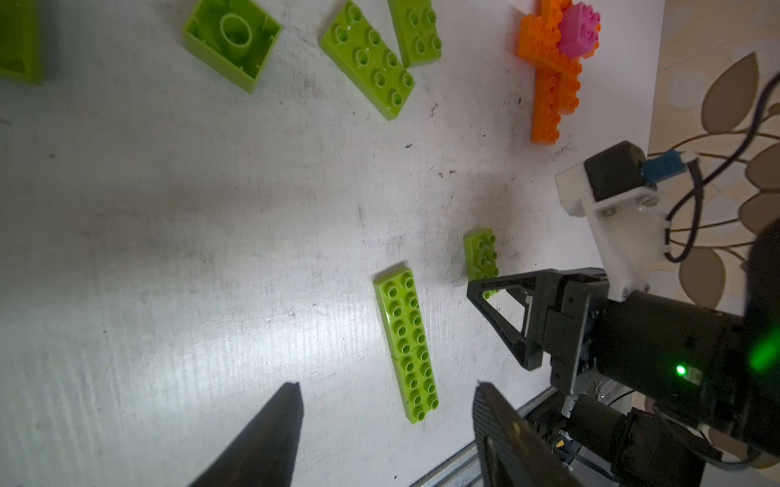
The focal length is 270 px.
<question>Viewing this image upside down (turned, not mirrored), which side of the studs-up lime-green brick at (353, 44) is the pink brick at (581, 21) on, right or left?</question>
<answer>left</answer>
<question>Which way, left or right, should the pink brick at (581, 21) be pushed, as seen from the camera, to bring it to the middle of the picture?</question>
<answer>left</answer>
